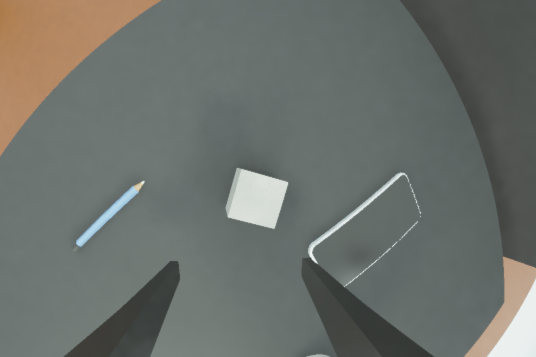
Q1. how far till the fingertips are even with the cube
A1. 8.2 cm

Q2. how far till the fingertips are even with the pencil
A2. 10.3 cm

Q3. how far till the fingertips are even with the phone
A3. 12.9 cm

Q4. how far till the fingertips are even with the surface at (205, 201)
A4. 12.0 cm

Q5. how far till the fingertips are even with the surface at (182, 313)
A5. 11.6 cm

